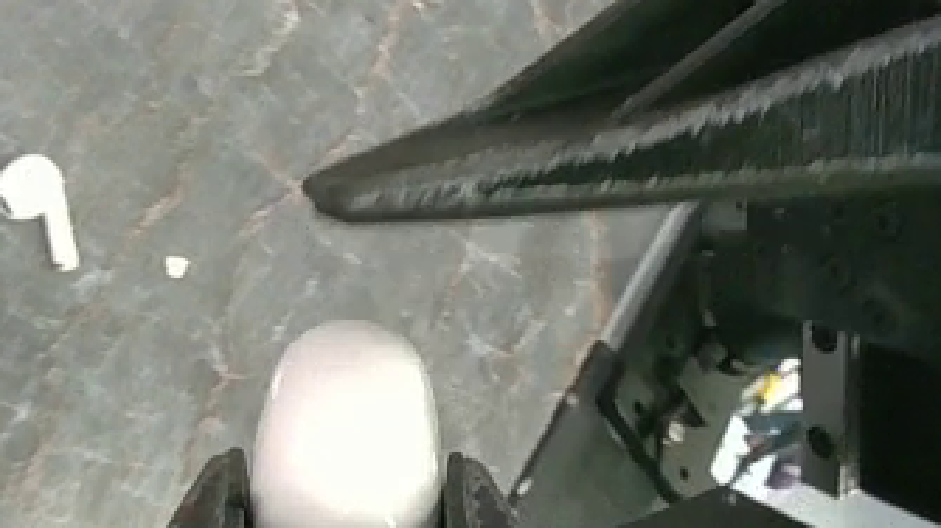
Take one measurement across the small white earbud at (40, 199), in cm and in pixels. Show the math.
Physical size ≈ 2.5 cm
Opposite edges: (6, 167), (75, 233)
Apparent size = sqrt((75 - 6)^2 + (233 - 167)^2) = 95 px
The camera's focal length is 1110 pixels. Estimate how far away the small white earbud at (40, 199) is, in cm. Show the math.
Distance from the camera = focal length * physical size / apparent size = 1110 * 2.5 / 95 = 29.2 cm
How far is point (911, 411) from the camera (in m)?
0.183
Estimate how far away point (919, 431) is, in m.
0.182
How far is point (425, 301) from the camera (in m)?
0.395
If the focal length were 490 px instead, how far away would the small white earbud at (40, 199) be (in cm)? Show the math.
Distance from the camera = focal length * physical size / apparent size = 490 * 2.5 / 95 = 12.9 cm
